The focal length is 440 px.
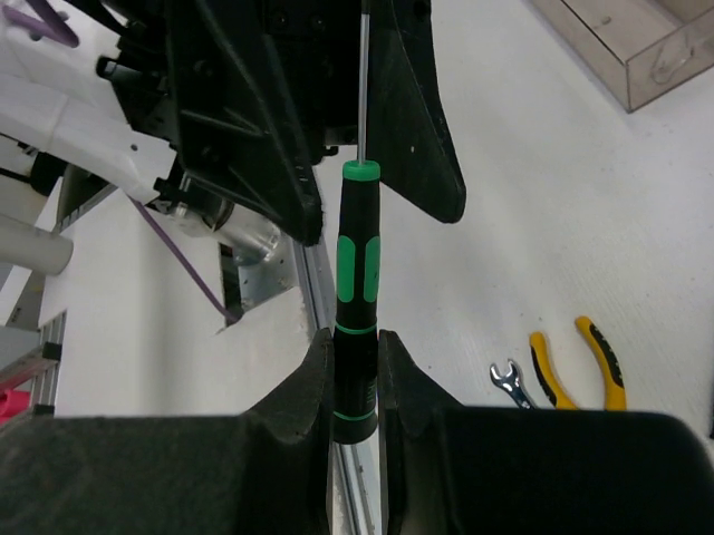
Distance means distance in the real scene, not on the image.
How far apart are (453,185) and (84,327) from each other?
792mm

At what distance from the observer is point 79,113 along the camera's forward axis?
375 millimetres

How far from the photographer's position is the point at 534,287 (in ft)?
1.239

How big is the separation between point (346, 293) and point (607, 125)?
0.375m

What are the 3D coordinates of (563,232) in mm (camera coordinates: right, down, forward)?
(176, -33, 381)

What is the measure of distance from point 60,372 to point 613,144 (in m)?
0.857

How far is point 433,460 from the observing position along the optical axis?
0.140 feet

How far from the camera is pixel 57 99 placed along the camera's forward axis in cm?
36.2

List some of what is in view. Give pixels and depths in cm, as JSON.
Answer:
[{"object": "black-green screwdriver", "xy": [359, 259], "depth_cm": 12.3}]

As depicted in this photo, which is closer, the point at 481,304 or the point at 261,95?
the point at 261,95

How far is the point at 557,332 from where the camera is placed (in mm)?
356

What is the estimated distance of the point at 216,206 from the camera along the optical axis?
18.73 inches

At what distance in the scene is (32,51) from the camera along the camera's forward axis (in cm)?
26.7

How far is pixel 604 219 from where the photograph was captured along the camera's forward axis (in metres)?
0.367

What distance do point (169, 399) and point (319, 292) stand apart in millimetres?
255

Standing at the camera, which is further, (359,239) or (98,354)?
(98,354)

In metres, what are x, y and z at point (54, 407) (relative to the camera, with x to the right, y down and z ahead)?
(-0.502, 0.223, 0.706)

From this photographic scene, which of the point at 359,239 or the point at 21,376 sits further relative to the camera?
the point at 21,376
